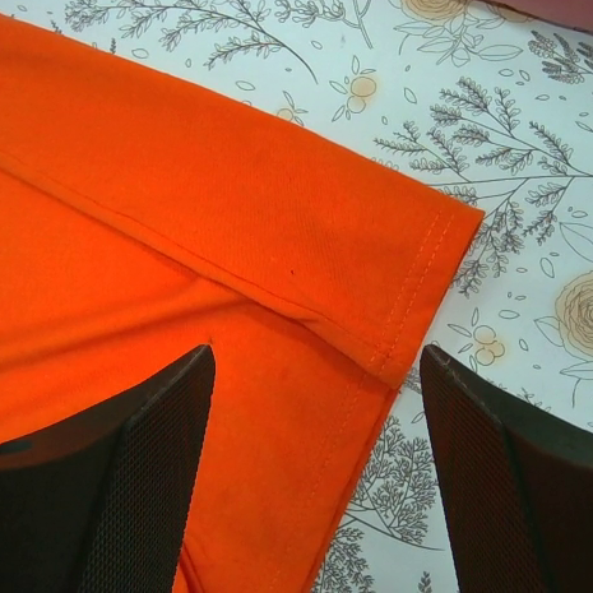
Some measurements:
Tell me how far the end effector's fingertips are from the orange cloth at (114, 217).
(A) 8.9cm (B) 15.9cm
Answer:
B
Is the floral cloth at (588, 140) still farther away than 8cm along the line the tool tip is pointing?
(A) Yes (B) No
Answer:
A
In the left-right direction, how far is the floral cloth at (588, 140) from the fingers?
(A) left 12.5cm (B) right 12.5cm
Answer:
B
